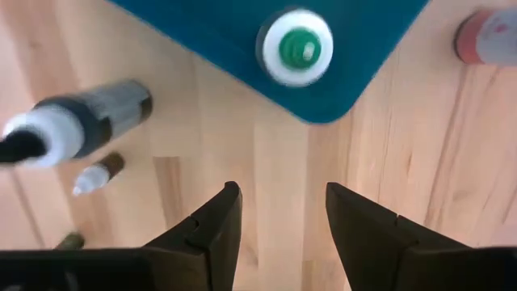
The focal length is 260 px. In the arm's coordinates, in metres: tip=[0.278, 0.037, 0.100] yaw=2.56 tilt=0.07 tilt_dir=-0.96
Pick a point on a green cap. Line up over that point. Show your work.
Green cap: pixel (295, 47)
Where the gripper would land: (280, 125)
Error right in the image: about 0.002 m
Error up in the image: about 0.057 m
Image right, in the arm's axes = (cos(yaw), sin(yaw)) = (cos(2.56), sin(2.56)) = (-0.836, 0.549)
Image up, in the arm's axes = (-sin(yaw), cos(yaw)) = (-0.549, -0.836)
Move = error right * image right + error up * image up = 0.002 * (-0.836, 0.549) + 0.057 * (-0.549, -0.836) = (-0.033, -0.047) m
New position = tip + move = (0.278, 0.037) + (-0.033, -0.047) = (0.245, -0.010) m
Length of the move = sqrt((-0.033)^2 + (-0.047)^2) = 0.057 m
Lined up before moving (within 0.02 m)? 0.057 >= 0.02, so no
